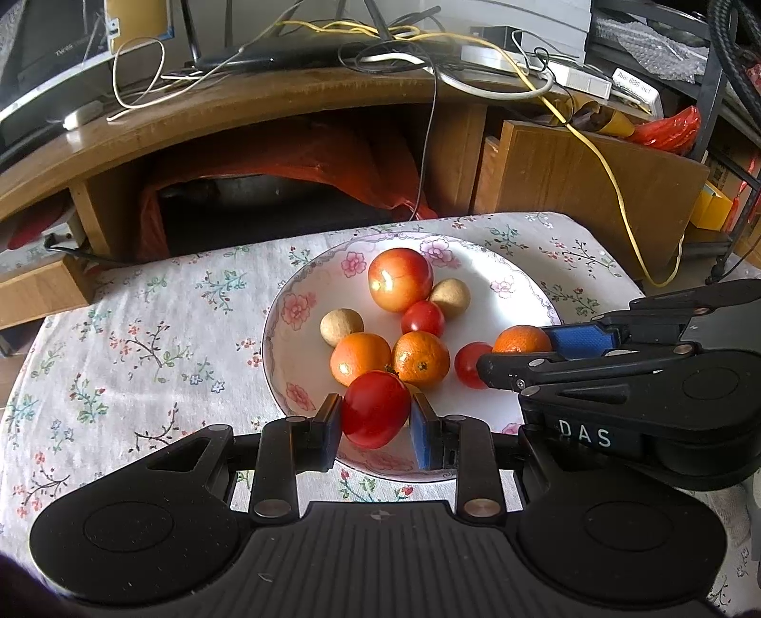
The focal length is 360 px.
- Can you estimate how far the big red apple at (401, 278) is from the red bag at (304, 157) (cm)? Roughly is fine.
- 20 cm.
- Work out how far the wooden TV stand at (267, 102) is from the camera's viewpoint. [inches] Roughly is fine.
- 9 in.
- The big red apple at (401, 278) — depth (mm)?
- 215 mm.
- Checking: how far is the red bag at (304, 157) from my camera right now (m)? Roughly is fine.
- 0.33 m.
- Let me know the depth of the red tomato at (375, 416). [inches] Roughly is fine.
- 5 in.
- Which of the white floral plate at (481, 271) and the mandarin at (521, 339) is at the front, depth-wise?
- The mandarin.
